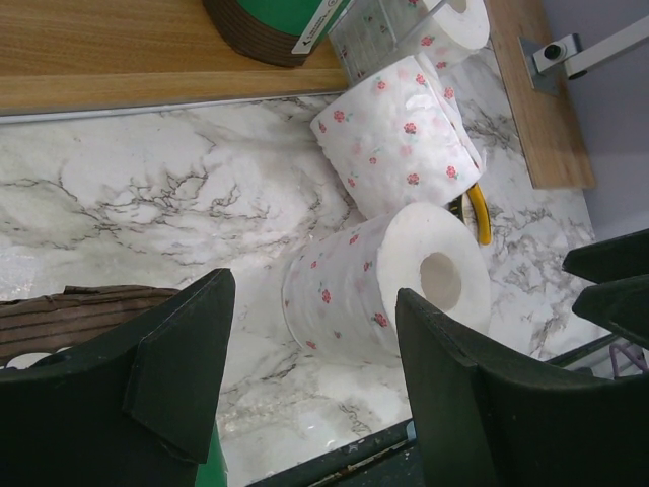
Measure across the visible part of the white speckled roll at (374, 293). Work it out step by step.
Real size: about 15.2 cm
Edge pixels: (288, 324), (481, 257)
Size in the image = sqrt((481 - 288)^2 + (324 - 257)^2) = 204 px
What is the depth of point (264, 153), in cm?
33.7
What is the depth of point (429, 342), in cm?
10.0
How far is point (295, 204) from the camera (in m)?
0.34
